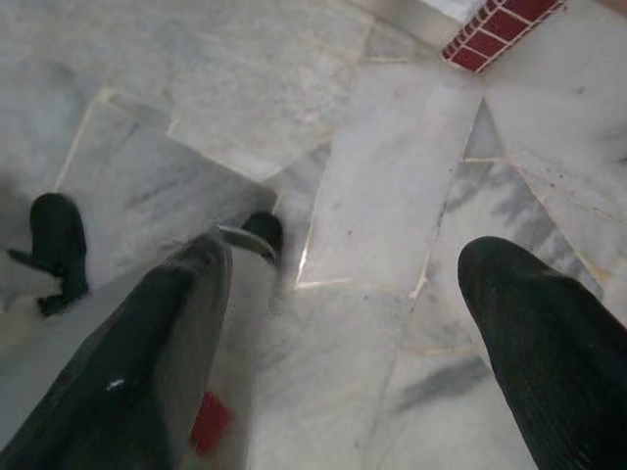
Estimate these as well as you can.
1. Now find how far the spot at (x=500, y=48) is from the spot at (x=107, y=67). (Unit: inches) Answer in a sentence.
Taking depth into account, the spot at (x=107, y=67) and the spot at (x=500, y=48) are 22.5 inches apart.
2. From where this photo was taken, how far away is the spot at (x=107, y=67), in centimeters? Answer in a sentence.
Measured from the camera, the spot at (x=107, y=67) is 60.3 centimeters away.
